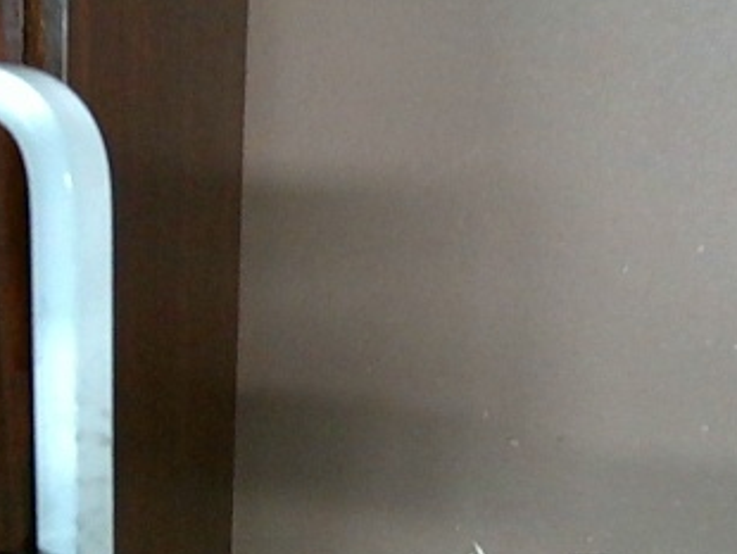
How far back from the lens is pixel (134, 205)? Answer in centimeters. Close to 21.6 cm.
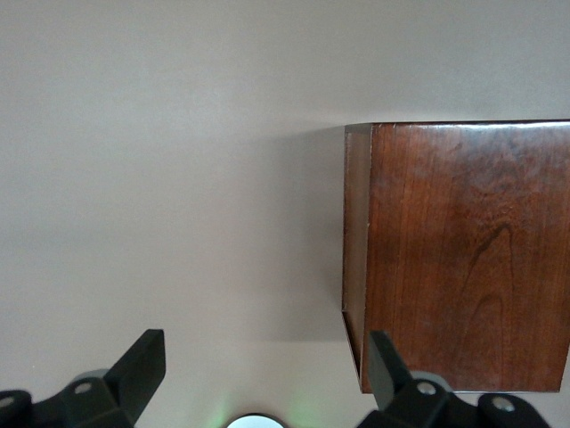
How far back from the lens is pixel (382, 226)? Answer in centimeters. Close to 39.7 cm.
